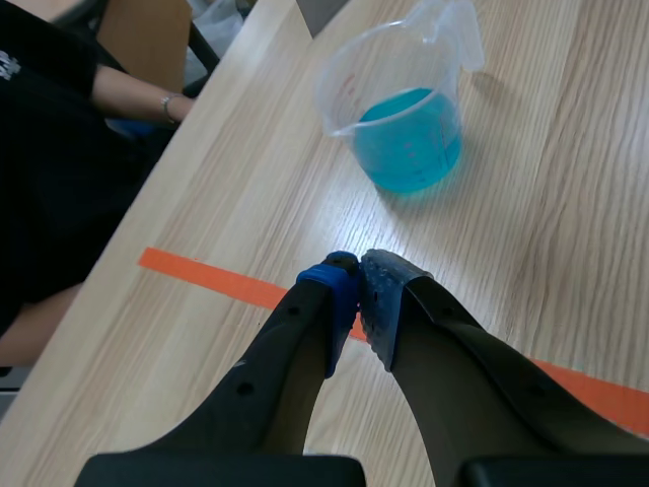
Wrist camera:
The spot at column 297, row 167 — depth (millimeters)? 365
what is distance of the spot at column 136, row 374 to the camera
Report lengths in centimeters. 33.5
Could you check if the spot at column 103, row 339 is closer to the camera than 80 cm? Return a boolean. True
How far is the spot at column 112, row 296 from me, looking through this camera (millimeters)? 392
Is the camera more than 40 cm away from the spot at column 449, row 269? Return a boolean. False
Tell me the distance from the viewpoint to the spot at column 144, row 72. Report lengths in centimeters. 112.4
